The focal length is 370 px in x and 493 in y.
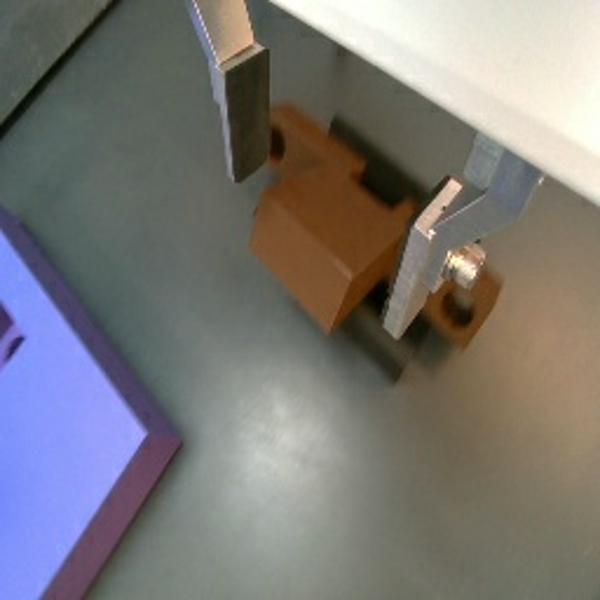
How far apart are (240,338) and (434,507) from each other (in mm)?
155

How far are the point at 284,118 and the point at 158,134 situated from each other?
138mm

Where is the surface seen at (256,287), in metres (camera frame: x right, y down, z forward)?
(-0.028, -0.009, 0.281)

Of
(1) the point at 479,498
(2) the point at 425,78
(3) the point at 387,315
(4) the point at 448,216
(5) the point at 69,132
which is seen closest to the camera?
(2) the point at 425,78

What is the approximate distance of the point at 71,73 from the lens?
1.193 feet

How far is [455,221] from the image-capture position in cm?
10.1

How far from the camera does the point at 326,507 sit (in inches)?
9.32

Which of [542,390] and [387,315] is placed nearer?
[387,315]

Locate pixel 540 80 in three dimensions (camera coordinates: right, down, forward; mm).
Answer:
(41, -28, 60)

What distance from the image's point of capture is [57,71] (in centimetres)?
36.7

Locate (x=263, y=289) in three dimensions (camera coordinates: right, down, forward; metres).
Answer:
(-0.022, -0.008, 0.279)

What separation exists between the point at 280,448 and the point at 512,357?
0.534 feet

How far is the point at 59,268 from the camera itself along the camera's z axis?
12.15 inches

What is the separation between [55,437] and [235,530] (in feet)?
0.389

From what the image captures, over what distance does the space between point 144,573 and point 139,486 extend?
0.158ft

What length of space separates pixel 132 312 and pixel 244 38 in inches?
7.75

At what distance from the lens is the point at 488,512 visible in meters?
0.224

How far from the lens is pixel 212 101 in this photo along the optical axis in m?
0.331

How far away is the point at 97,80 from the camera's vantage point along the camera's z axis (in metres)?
0.356

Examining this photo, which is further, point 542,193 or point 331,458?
point 542,193

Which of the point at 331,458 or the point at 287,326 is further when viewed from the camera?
the point at 287,326

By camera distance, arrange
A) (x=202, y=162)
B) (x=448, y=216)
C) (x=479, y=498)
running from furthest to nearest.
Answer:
(x=202, y=162) → (x=479, y=498) → (x=448, y=216)

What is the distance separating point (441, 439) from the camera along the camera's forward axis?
9.36 inches
